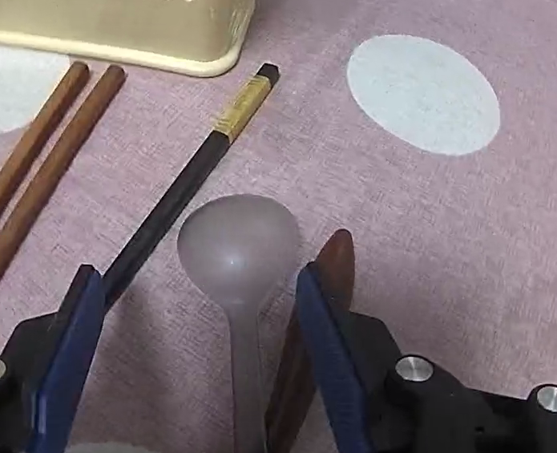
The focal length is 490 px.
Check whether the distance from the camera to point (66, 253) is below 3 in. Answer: No.
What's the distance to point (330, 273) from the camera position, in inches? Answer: Roughly 6 in from the viewpoint.
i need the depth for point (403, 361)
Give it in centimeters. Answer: That's 9 cm.
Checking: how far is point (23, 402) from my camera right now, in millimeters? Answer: It's 71 mm away.
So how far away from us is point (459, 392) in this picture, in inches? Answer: About 3 in.
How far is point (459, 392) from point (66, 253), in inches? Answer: Roughly 5 in.
